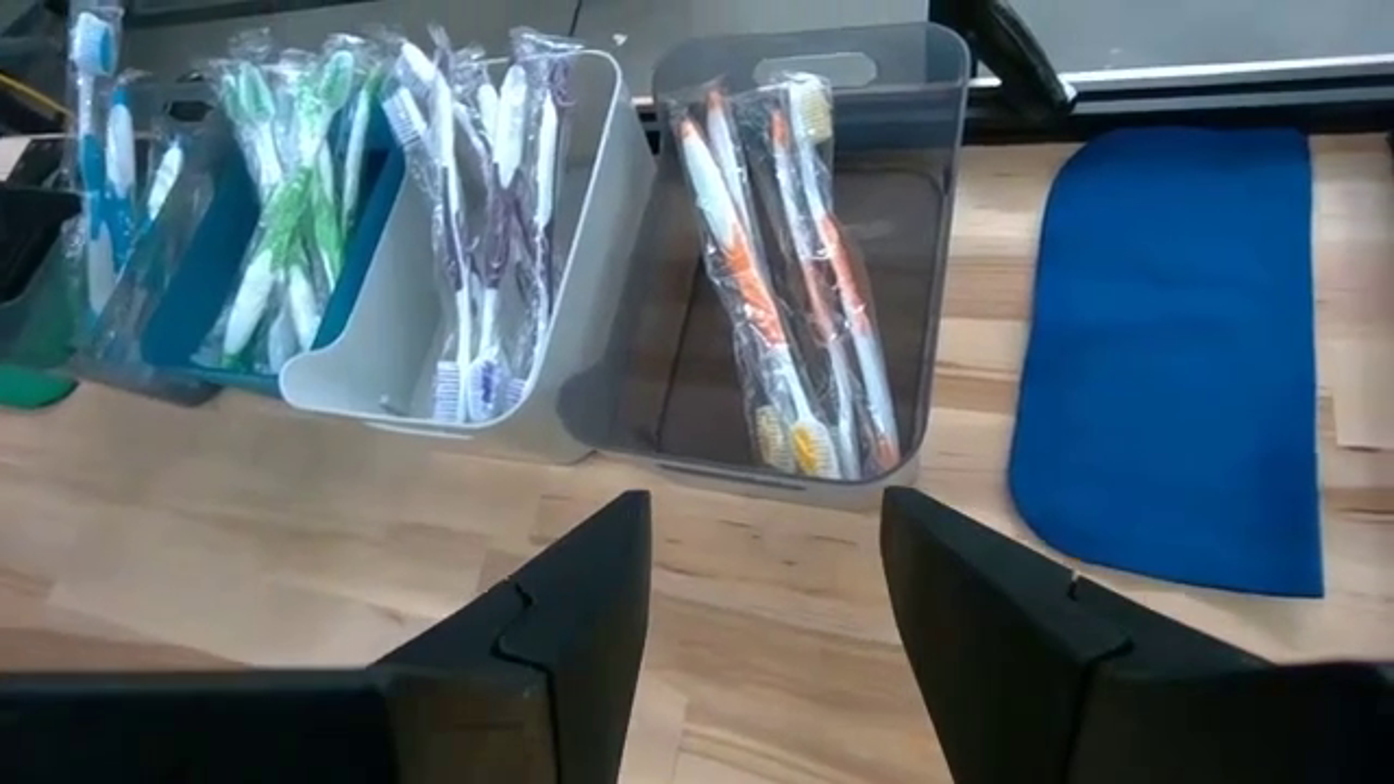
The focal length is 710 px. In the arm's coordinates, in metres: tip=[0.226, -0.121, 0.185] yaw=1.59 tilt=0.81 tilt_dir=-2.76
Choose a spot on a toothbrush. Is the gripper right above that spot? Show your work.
Toothbrush: pixel (811, 438)
Going straight down, the gripper lands at: (913, 615)
Gap right in the image ≈ -0.031 m
Gap up in the image ≈ 0.067 m
Image right, in the arm's axes = (cos(yaw), sin(yaw)) = (cos(1.59), sin(1.59)) = (-0.019, 1.000)
Image up, in the arm's axes = (-sin(yaw), cos(yaw)) = (-1.000, -0.019)
Move = gap right * image right + gap up * image up = -0.031 * (-0.019, 1.000) + 0.067 * (-1.000, -0.019) = (-0.066, -0.032) m
Goal = tip + move = (0.226, -0.121) + (-0.066, -0.032) = (0.160, -0.153) m
Length of the move = sqrt((-0.066)^2 + (-0.032)^2) = 0.073 m
Lined up (within 0.02 m)? 0.073 >= 0.02, so no
